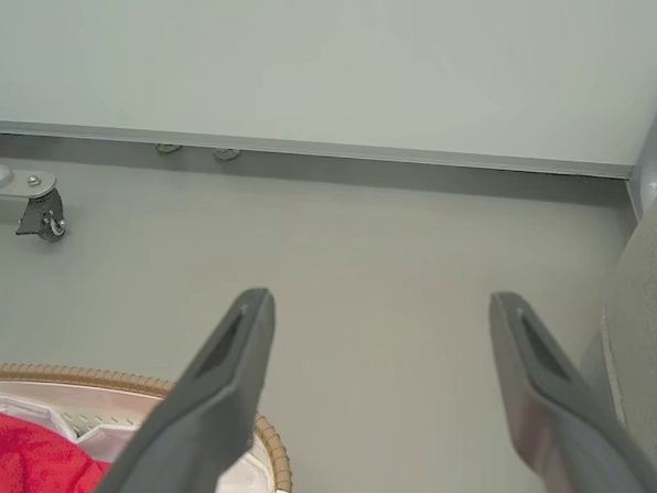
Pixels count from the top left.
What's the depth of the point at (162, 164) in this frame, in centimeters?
Approx. 81.9 centimeters
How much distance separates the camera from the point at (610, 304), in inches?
Approx. 16.7 inches
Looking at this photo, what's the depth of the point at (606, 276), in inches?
Approx. 24.0 inches
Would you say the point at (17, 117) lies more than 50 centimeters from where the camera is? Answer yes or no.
Yes
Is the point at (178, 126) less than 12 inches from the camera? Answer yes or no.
No
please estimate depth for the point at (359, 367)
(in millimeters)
Approx. 551 millimeters
